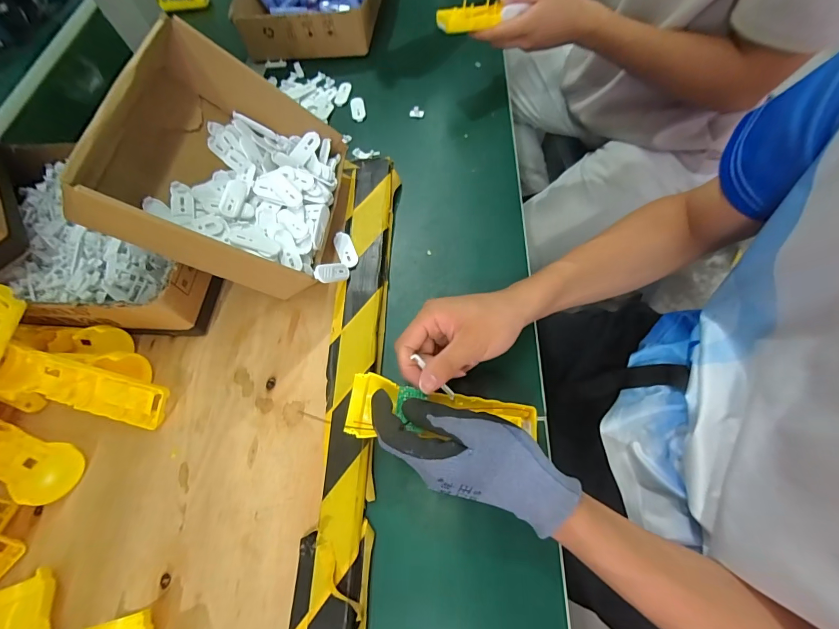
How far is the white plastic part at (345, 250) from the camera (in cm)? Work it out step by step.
Opposite edges: (338, 231), (352, 268)
Actual size ≈ 4.5 cm
Apparent size = √((352 - 338)² + (268 - 231)²) = 40 px
Focal length ≈ 380 px
Distance from the camera = focal length × actual size / apparent size = 380 × 4.5 / 40 = 42.8 cm
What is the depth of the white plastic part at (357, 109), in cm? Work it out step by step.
Opposite edges: (355, 97), (359, 122)
Actual size ≈ 3.8 cm
Apparent size = √((359 - 355)² + (122 - 97)²) = 25 px
Distance from the camera = focal length × actual size / apparent size = 380 × 3.8 / 25 = 57.8 cm
